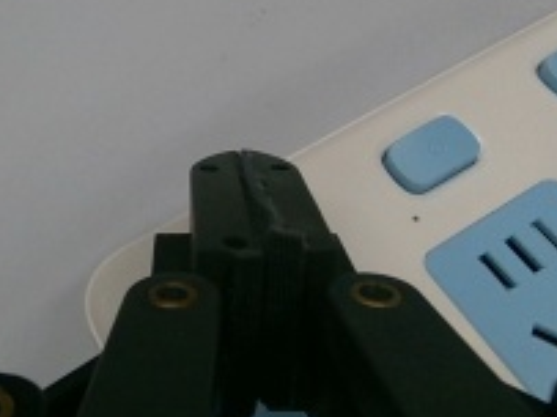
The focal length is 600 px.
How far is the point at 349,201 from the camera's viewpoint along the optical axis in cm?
11.8

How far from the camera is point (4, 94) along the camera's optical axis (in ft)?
0.521

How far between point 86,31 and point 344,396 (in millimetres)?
141

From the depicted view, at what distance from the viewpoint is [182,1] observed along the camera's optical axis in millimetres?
179

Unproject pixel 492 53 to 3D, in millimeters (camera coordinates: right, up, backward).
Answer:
(46, 34, -138)

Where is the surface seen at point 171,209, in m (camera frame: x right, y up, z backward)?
(-0.027, 0.000, -0.146)

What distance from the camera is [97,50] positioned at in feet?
0.552

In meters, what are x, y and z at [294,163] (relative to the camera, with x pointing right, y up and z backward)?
(0.003, 0.009, -0.120)

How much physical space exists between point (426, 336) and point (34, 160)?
11.7 centimetres

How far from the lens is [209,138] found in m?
0.157

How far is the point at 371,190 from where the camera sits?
0.390 feet

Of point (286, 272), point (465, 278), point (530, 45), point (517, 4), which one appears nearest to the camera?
point (286, 272)

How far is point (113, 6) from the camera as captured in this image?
17.7 cm

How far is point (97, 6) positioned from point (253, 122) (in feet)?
0.212

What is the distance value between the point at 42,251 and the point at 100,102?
0.046 meters

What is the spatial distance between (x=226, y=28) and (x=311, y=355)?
121 millimetres

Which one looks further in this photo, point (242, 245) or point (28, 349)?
point (28, 349)

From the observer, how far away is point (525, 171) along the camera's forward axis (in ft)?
0.405

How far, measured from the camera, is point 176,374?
0.059m

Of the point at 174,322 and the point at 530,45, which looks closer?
the point at 174,322

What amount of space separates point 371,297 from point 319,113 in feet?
0.307

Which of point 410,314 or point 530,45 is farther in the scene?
point 530,45

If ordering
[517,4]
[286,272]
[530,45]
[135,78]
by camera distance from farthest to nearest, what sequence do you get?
[517,4] → [135,78] → [530,45] → [286,272]
